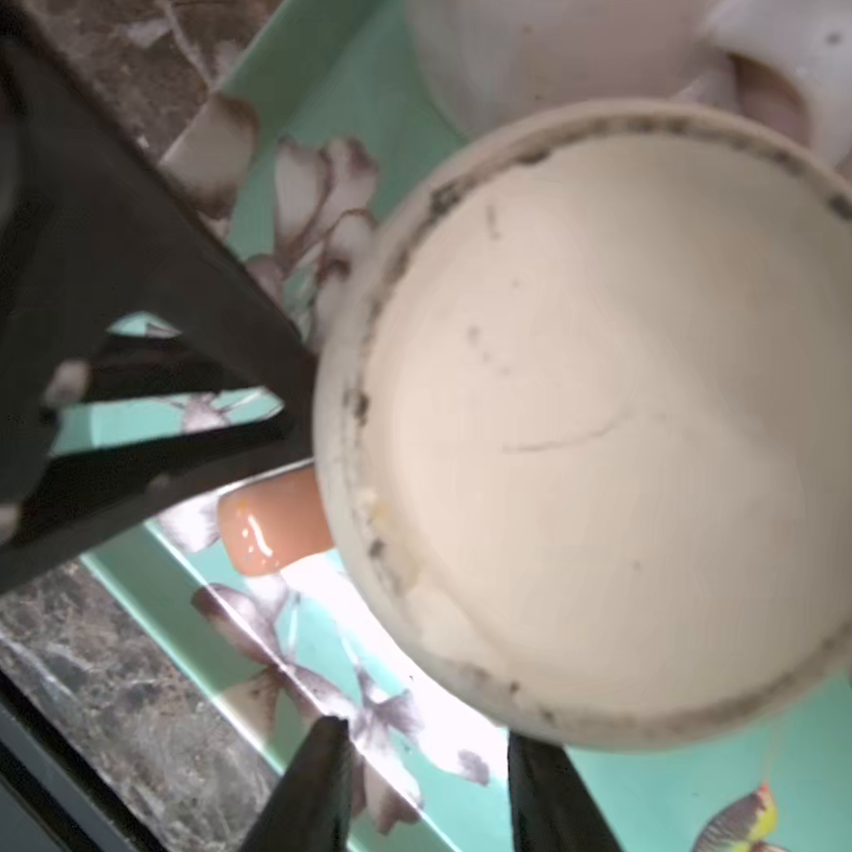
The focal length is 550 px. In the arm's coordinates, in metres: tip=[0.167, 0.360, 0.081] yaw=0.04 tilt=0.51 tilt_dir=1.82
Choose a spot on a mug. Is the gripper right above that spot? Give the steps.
Mug: at (542, 28)
Going straight down, the gripper lands at: (457, 623)
Offset right in the image: about 0.020 m
Offset up in the image: about 0.122 m
Image right, in the arm's axes = (cos(yaw), sin(yaw)) = (cos(0.04), sin(0.04)) = (0.999, 0.040)
Image up, in the arm's axes = (-sin(yaw), cos(yaw)) = (-0.040, 0.999)
Move = offset right * image right + offset up * image up = 0.020 * (0.999, 0.040) + 0.122 * (-0.040, 0.999) = (0.015, 0.123) m
New position = tip + move = (0.167, 0.360) + (0.015, 0.123) = (0.182, 0.483) m
Length of the move = sqrt(0.015^2 + 0.123^2) = 0.124 m
Lined up (within 0.02 m)? 0.124 >= 0.02, so no
